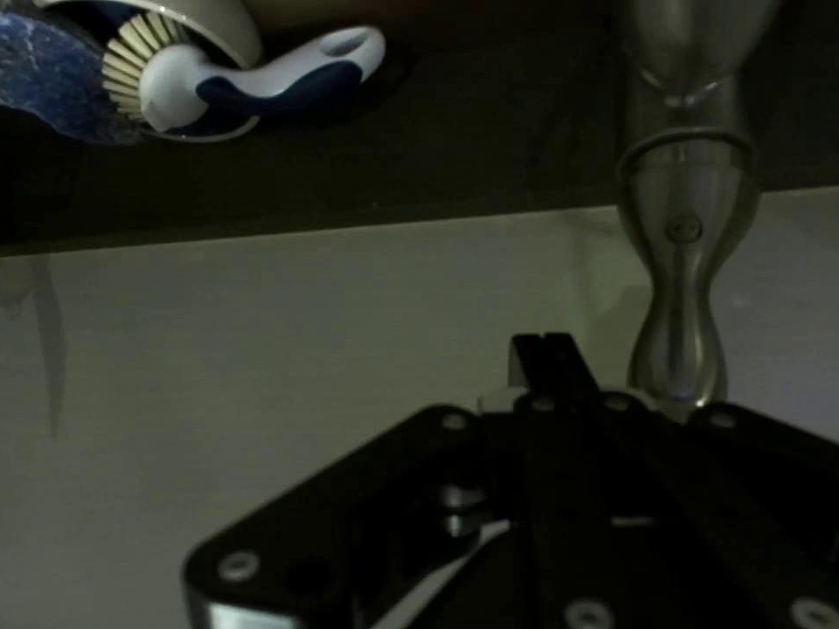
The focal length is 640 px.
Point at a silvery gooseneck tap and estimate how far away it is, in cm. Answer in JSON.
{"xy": [687, 182], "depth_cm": 22.0}
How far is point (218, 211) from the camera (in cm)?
44.0
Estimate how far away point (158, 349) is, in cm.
44.0
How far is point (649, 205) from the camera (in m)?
0.22
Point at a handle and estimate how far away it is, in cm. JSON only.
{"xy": [318, 72], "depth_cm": 35.3}
